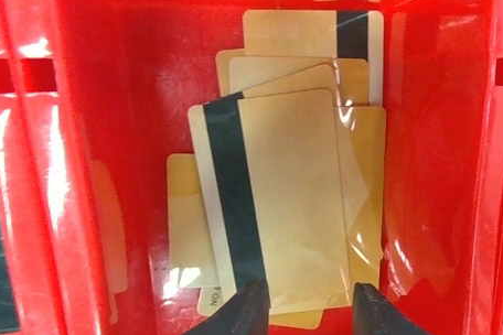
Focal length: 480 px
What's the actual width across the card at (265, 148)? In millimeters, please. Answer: The true width of the card at (265, 148) is 55 mm.
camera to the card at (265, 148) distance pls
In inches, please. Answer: Along the camera's viewing axis, the card at (265, 148) is 7.3 in out.
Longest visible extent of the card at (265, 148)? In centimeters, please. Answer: At full length, the card at (265, 148) measures close to 8.8 cm.
